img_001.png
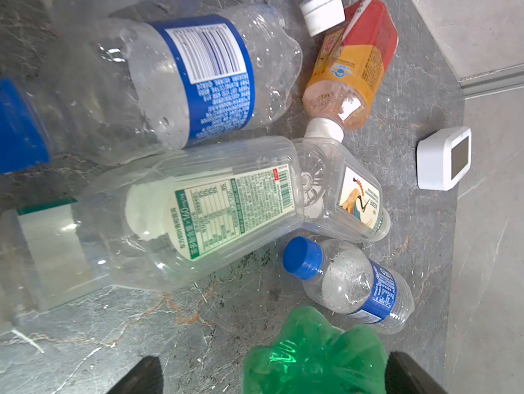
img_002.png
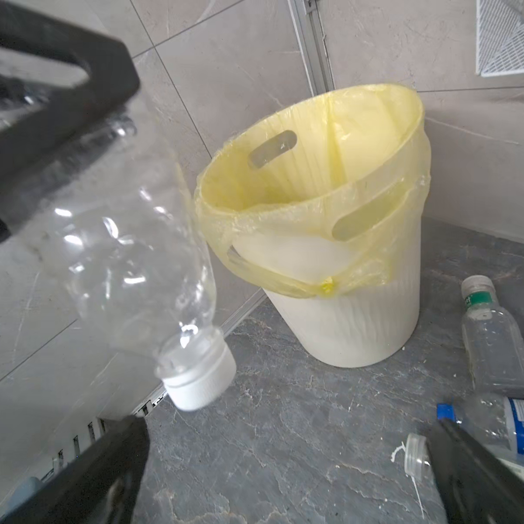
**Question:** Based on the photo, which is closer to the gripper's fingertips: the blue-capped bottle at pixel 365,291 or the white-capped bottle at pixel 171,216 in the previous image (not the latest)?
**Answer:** The white-capped bottle.

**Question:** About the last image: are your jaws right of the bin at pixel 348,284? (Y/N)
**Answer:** N.

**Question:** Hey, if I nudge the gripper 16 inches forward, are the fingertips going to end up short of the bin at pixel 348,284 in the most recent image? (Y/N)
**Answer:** N.

